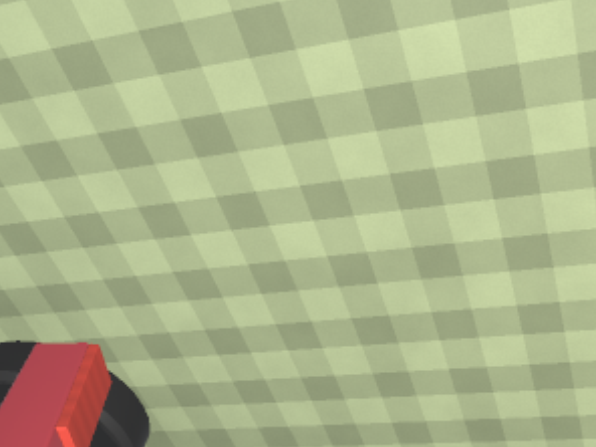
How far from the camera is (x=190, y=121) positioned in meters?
0.251

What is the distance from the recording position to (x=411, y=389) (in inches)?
12.23

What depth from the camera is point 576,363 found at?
27.9 centimetres

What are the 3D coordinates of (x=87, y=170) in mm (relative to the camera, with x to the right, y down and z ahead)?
(-75, -19, 276)

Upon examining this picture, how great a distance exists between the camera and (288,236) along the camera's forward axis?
0.273 meters

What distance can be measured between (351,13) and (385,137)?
0.043m

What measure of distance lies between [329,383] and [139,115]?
140 mm

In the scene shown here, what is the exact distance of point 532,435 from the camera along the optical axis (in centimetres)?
31.2

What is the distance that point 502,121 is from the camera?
222 mm

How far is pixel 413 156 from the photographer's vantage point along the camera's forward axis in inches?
9.38

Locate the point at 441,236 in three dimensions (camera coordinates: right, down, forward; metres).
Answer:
(0.050, 0.005, 0.256)

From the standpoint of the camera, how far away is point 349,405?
12.87 inches

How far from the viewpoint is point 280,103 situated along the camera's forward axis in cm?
23.8

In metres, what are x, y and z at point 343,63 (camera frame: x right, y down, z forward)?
(0.014, -0.049, 0.224)
